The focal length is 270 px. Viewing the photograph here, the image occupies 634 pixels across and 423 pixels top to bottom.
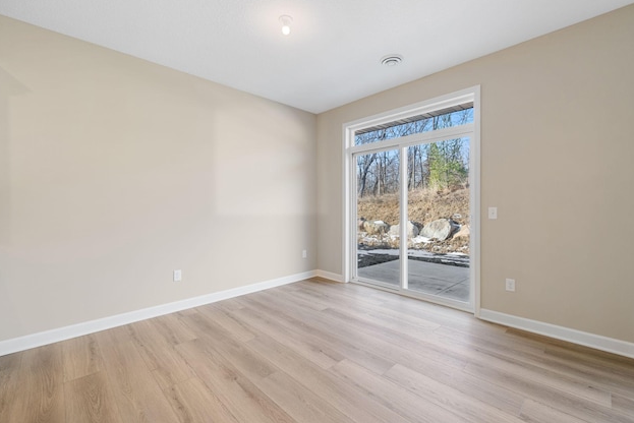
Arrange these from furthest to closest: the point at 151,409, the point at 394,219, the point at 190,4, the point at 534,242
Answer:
the point at 394,219
the point at 534,242
the point at 190,4
the point at 151,409

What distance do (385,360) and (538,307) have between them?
1603 millimetres

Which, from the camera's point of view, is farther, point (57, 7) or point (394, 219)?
point (394, 219)

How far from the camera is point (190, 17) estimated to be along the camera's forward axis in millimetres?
2244

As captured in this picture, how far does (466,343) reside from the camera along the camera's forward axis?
233cm

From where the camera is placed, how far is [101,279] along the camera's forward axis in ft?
8.63

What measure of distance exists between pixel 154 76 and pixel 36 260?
2061mm

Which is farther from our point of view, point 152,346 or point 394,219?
point 394,219

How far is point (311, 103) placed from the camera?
4128 mm

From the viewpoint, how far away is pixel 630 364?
2007 mm

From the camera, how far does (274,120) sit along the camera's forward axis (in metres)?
4.02

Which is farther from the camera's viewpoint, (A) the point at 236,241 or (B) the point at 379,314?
(A) the point at 236,241

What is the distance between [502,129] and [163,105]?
355 centimetres

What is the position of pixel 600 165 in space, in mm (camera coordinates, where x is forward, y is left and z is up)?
(2226, -2324, 379)

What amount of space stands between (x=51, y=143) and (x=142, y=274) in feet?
4.65

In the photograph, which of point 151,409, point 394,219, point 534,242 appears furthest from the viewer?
point 394,219

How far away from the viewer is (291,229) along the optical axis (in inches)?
168

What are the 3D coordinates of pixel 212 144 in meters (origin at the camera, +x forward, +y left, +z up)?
(3.37, 1.28, 0.82)

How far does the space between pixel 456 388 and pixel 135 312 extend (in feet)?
9.66

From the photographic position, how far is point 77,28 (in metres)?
2.38

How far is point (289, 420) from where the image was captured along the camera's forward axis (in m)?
1.52

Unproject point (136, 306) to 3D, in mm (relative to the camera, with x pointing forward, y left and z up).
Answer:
(2839, 1847, -976)

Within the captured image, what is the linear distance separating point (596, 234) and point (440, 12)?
2.22 metres
